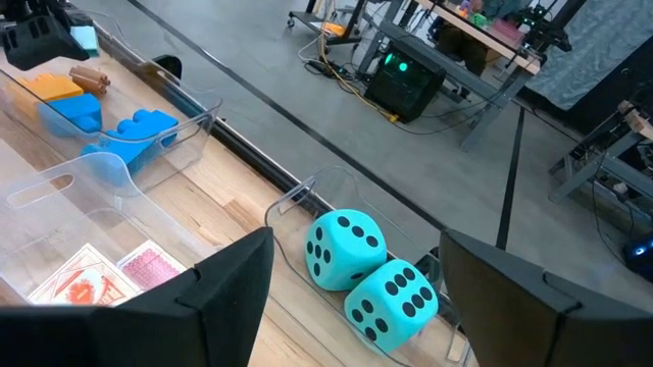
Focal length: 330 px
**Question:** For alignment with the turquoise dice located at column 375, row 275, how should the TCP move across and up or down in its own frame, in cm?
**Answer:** 4.6 centimetres to the right, then 17.8 centimetres down

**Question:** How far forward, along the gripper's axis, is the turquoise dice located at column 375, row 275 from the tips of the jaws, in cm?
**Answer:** Roughly 22.6 centimetres

